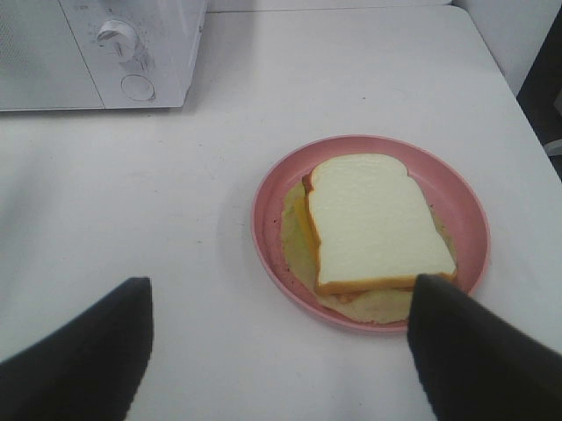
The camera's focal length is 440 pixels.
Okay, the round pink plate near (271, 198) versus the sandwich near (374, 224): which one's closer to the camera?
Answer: the sandwich
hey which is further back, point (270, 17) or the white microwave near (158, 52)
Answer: point (270, 17)
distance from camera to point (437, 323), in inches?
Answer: 4.1 in
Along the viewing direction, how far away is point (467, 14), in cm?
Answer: 66.5 cm
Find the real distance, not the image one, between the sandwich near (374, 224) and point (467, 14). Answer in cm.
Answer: 46.9 cm
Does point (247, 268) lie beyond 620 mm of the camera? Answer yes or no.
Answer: no
